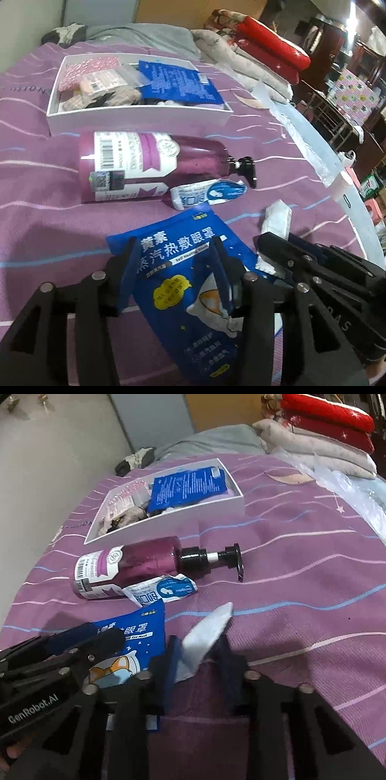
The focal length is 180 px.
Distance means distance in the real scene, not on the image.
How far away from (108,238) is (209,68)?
1.644 feet

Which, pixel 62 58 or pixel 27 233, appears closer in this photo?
pixel 27 233

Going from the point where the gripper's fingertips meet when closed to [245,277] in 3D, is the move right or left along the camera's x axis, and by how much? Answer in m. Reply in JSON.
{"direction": "right", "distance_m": 0.039}

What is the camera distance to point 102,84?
0.18 metres

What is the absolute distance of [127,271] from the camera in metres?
0.08

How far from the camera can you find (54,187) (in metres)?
0.12

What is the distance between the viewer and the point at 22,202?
0.09 metres

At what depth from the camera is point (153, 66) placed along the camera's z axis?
0.24m

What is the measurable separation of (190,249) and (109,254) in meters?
0.06

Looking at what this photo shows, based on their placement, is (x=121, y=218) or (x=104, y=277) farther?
(x=121, y=218)

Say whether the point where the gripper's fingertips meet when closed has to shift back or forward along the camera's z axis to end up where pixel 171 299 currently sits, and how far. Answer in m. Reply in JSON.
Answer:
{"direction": "back", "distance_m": 0.032}

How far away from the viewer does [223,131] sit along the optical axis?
26.4 centimetres

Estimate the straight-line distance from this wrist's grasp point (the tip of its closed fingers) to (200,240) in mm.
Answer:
21

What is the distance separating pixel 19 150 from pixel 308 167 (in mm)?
401

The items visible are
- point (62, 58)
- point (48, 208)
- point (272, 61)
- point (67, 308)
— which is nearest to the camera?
point (67, 308)

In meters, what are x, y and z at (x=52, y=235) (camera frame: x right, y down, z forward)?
(-0.097, 0.030, 0.097)

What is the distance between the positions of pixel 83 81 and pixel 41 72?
0.508 feet

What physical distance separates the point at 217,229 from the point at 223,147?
8.0 cm

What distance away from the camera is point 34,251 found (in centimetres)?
8.4

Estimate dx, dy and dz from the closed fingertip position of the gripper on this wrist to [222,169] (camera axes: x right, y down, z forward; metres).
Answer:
(0.042, -0.059, 0.042)

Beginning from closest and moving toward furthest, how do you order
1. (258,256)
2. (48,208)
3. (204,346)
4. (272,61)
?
(204,346) < (48,208) < (258,256) < (272,61)

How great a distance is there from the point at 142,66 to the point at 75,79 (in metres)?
0.10

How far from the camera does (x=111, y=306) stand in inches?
2.30

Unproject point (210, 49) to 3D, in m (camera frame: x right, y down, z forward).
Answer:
(0.102, -0.667, 0.654)

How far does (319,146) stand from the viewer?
2.434 feet

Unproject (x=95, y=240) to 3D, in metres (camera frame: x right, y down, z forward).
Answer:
(-0.067, 0.033, 0.110)

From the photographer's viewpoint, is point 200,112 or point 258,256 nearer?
point 258,256
